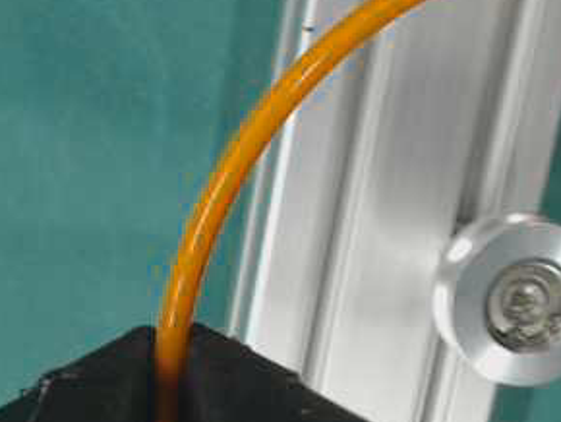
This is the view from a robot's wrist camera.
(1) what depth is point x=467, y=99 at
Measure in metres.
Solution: 0.280 metres
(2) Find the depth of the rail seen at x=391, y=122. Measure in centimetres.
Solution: 27.8 centimetres
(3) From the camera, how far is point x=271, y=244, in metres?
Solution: 0.277 metres
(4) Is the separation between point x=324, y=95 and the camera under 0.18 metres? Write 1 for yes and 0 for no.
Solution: 0
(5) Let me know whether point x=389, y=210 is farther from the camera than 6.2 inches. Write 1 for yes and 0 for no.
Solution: 1
